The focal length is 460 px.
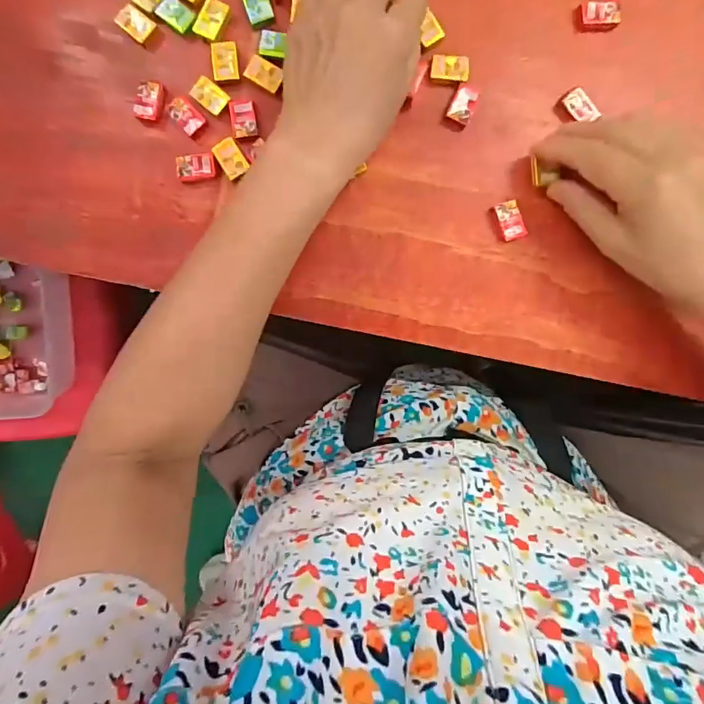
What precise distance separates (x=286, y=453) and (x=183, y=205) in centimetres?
20.7

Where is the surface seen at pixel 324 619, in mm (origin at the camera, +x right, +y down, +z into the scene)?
(-10, 101, 195)

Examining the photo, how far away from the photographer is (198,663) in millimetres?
190

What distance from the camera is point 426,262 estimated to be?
313 millimetres

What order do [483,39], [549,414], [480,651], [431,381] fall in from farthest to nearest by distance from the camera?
1. [549,414]
2. [431,381]
3. [483,39]
4. [480,651]

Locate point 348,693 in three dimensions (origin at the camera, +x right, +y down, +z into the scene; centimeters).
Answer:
(-0.1, 11.6, 18.0)

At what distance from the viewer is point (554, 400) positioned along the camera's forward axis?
0.51m

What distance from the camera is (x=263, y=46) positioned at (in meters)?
0.28

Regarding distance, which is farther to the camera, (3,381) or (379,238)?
(3,381)

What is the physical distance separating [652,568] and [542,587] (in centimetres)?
5.8

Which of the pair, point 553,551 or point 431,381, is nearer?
point 553,551

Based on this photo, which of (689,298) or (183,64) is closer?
(689,298)

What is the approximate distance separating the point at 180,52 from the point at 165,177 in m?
0.09

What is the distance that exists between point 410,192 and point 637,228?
5.47 inches

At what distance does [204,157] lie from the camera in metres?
0.30

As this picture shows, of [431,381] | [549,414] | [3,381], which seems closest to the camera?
[431,381]

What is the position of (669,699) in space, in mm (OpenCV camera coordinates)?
(118, 126, 192)

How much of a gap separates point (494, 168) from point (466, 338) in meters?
0.12

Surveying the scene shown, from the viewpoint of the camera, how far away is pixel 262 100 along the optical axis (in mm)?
291

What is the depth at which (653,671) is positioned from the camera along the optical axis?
197 mm

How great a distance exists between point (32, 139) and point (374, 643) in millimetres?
385

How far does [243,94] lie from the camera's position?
0.29 metres

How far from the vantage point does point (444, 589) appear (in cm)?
20.8
